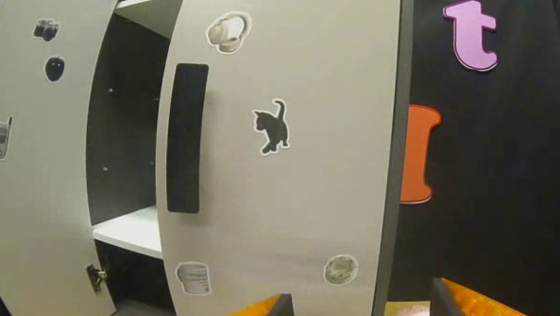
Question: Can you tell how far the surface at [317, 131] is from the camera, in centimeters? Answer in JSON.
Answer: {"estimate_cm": 35.0}

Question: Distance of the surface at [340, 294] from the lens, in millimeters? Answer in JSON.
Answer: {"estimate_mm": 362}

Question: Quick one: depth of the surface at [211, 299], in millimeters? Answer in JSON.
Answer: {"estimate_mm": 360}

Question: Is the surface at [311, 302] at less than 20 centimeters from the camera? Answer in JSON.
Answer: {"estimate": false}

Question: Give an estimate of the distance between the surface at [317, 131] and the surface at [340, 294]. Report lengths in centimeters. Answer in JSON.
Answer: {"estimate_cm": 24.6}

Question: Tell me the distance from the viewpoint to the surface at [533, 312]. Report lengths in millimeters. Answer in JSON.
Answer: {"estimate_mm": 656}

